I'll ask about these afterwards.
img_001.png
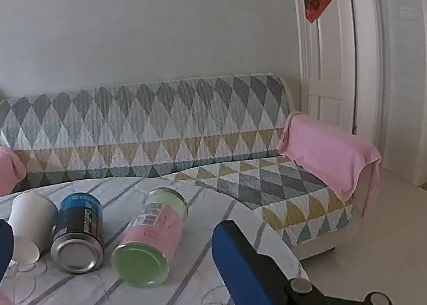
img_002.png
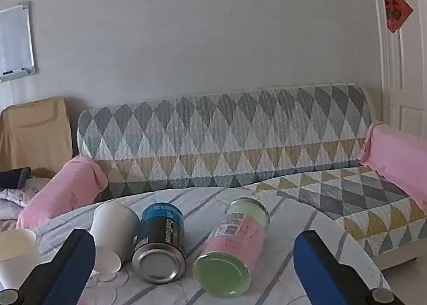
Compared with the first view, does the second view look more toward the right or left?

Left

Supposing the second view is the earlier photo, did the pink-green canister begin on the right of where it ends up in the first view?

Yes

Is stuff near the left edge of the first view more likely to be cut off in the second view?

No

